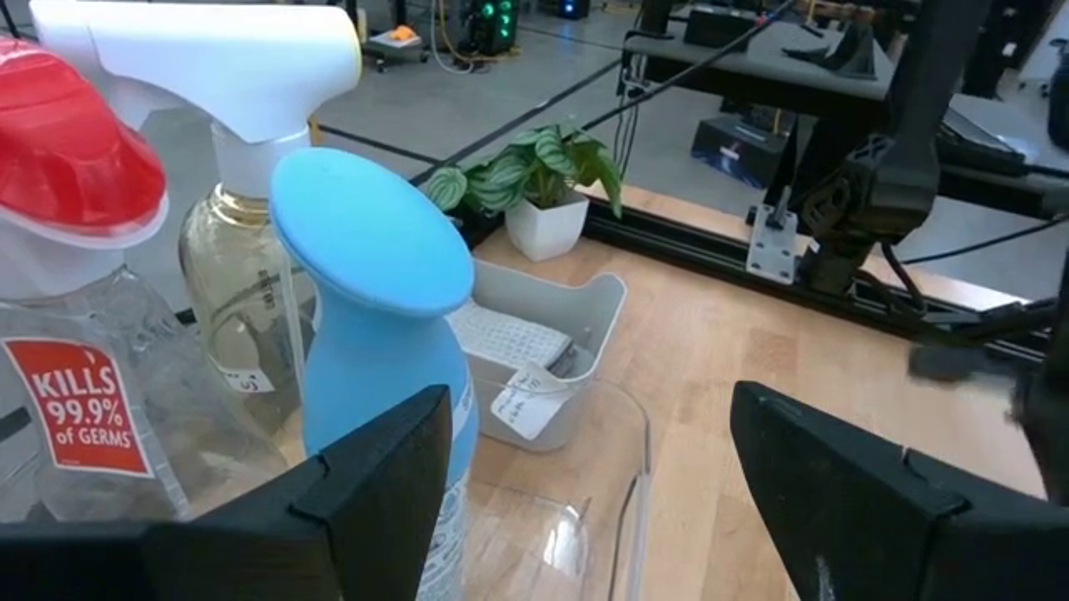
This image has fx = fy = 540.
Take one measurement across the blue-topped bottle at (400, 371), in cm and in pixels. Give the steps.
Physical span ≈ 4.9 cm
Edges: (302, 385), (466, 362)
Span in pixels = √((466 − 302)² + (385 − 362)²) = 166 px
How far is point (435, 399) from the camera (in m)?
0.097
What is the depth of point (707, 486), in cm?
38.0
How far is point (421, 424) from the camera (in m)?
0.086
